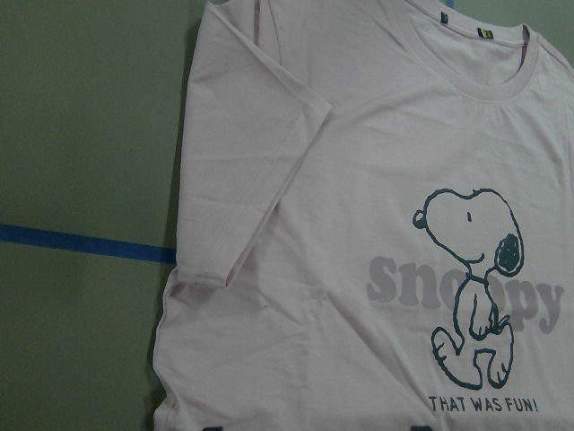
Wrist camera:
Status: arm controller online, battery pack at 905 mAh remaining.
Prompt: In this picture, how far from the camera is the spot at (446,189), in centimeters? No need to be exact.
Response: 37 cm or so.

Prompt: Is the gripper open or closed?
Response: It looks open, as the dark tips at the bottom edge are spread apart.

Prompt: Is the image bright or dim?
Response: The image is rather dim.

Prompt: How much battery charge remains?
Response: The battery pack has 905 mAh remaining.

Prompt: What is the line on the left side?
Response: It looks like a strip of blue tape on the green surface.

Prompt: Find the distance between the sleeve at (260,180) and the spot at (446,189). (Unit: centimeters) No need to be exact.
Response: I get 17 cm.

